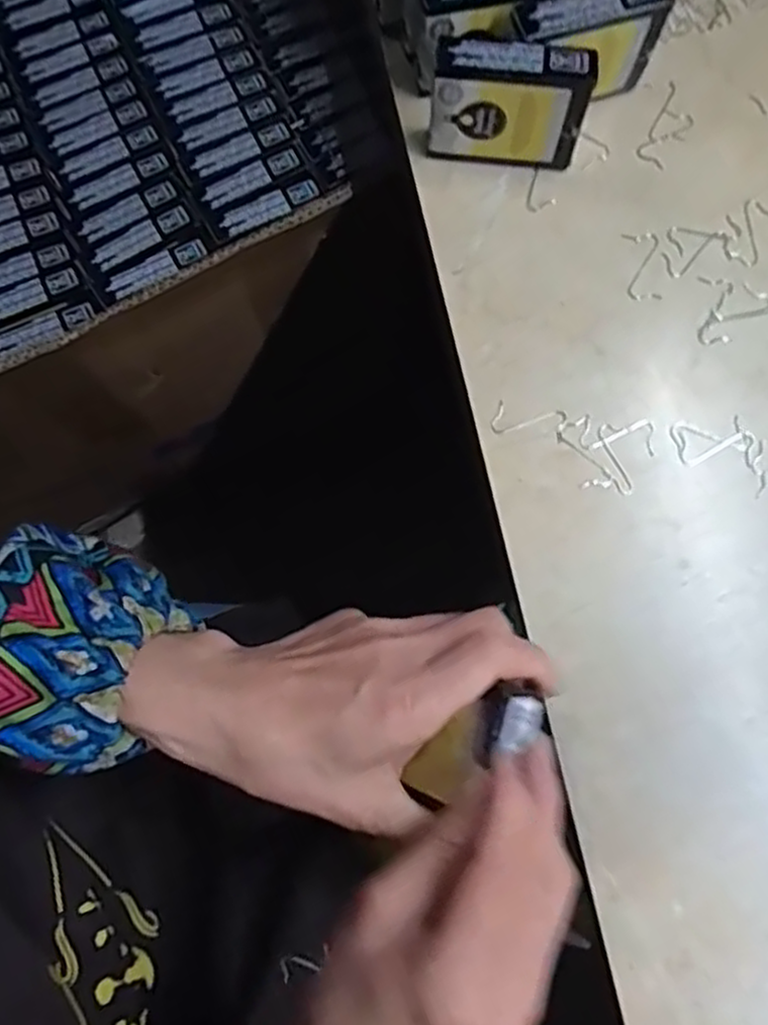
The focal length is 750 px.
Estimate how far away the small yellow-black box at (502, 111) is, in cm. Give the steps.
Edge pixels: (432, 92), (587, 110)
True span ~ 7.4 cm
Span in the image = sqrt((587 - 432)**2 + (110 - 92)**2) = 156 px
Distance = focal length * true span / span in the image = 750 * 7.4 / 156 = 35.6 cm
